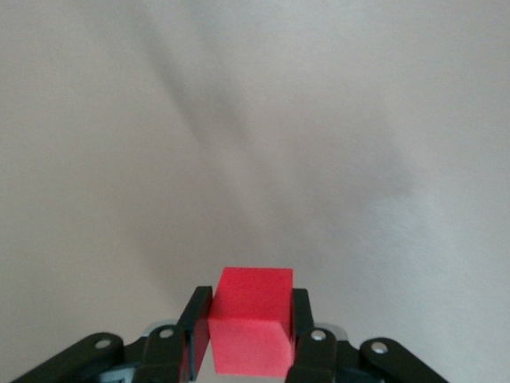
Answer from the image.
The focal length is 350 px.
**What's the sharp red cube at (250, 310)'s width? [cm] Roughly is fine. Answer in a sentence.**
The physical width of the sharp red cube at (250, 310) comes out to 3 cm.

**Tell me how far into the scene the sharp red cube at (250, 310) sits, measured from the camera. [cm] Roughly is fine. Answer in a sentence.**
The camera is separated from the sharp red cube at (250, 310) by 14 cm.

